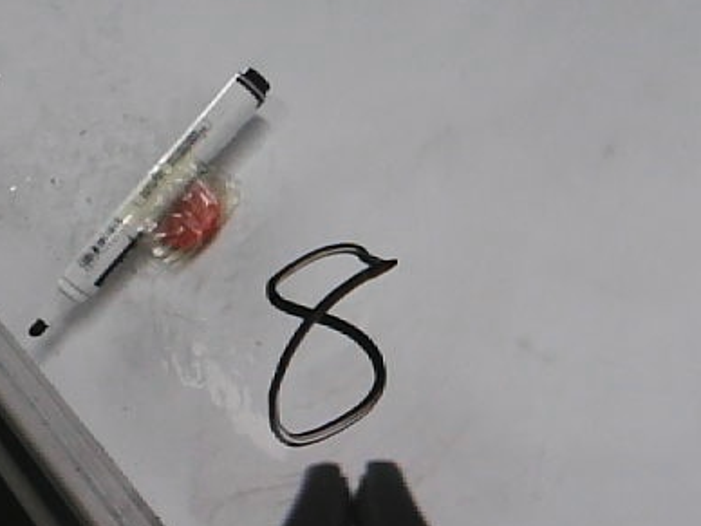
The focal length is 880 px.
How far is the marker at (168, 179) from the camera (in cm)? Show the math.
Physical size: about 14.6 cm
Edge pixels: (32, 336), (260, 74)
Size in the image = sqrt((260 - 32)^2 + (336 - 74)^2) = 347 px
Depth = focal length * physical size / size in the image = 880 * 14.6 / 347 = 37.0 cm
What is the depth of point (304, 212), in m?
0.35
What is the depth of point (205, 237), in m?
0.36
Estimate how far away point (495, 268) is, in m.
0.31
